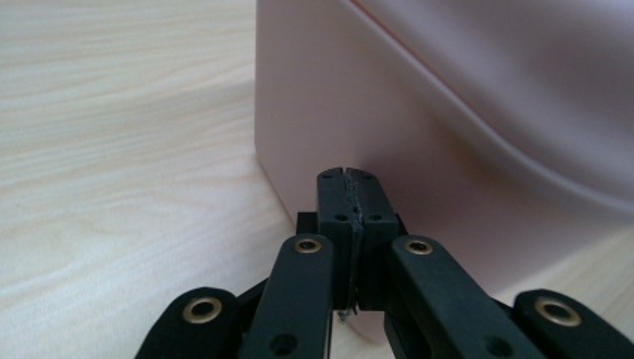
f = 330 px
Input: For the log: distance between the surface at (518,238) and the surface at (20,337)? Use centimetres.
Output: 18.5
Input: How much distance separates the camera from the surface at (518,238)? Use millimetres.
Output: 76
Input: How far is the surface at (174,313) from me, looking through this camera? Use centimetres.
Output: 5.9
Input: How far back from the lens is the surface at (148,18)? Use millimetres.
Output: 296
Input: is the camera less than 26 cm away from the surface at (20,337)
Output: yes
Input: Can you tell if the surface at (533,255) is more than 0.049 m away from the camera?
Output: yes
